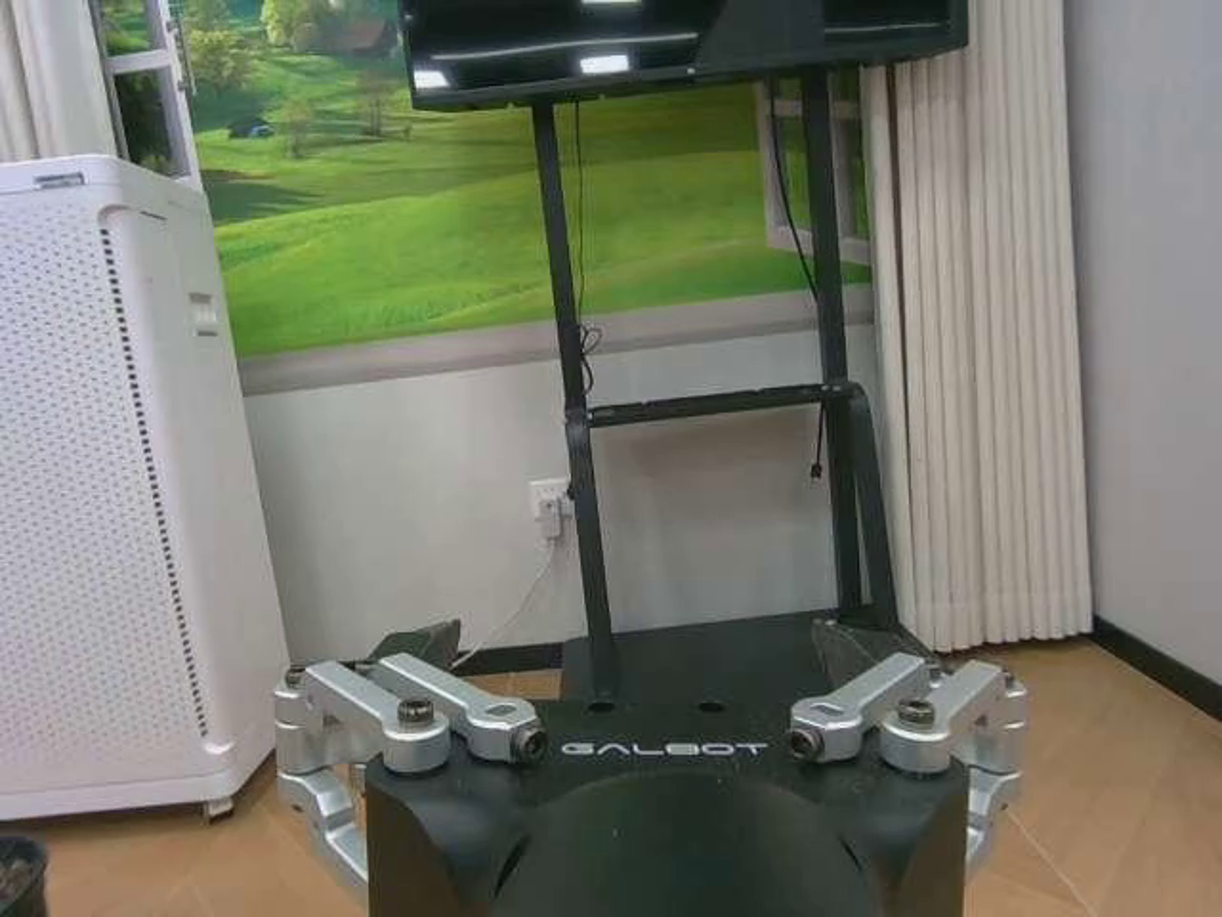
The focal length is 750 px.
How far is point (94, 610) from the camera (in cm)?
115.4
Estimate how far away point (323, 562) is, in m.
1.683
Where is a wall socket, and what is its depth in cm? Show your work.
Location: (548, 495)
Edge pixels: (547, 481), (555, 537)
Apparent span = √((555 − 547)² + (537 − 481)²) = 57 px
Physical span ≈ 12.5 cm
Depth = focal length × physical span ÷ apparent span = 750 × 12.5 ÷ 57 = 164.5 cm
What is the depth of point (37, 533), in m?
1.135
